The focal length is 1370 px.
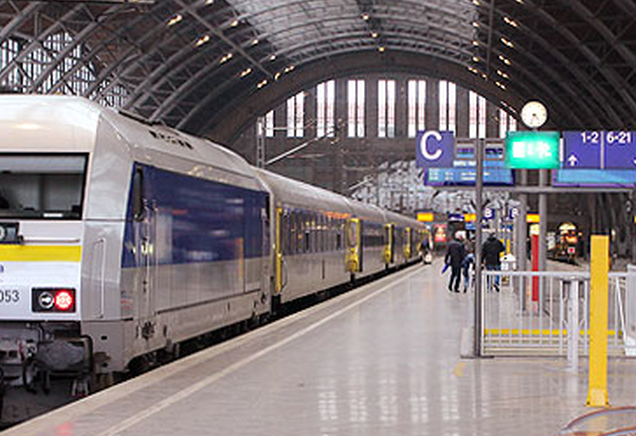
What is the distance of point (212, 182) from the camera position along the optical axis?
19.4 meters

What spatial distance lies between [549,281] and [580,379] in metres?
4.50

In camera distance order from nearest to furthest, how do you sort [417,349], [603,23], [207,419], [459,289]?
[207,419]
[417,349]
[459,289]
[603,23]

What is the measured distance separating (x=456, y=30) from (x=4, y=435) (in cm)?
6577

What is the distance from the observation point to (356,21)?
79.5 m

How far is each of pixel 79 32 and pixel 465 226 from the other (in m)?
19.4

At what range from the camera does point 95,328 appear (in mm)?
13577

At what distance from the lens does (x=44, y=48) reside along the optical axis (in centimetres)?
6177

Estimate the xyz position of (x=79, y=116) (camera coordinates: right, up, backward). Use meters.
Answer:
(-2.40, 1.02, -14.00)

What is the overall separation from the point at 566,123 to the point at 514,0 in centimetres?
2255

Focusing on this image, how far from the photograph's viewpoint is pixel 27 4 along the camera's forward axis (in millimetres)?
55771

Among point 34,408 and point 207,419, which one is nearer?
point 207,419

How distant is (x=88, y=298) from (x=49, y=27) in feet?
153

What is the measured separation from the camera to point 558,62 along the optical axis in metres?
67.4

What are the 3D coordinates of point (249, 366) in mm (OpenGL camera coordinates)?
(-838, -1830, -16825)

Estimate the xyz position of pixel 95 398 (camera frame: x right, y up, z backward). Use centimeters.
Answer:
(-214, -174, -1327)

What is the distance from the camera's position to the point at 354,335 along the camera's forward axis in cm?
2240

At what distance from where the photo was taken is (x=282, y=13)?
243ft

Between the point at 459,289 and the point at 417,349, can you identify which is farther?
the point at 459,289

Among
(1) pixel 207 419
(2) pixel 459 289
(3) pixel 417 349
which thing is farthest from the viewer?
(2) pixel 459 289

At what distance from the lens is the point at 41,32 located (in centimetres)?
5891

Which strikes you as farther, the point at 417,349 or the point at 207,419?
the point at 417,349

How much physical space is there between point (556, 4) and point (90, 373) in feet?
141
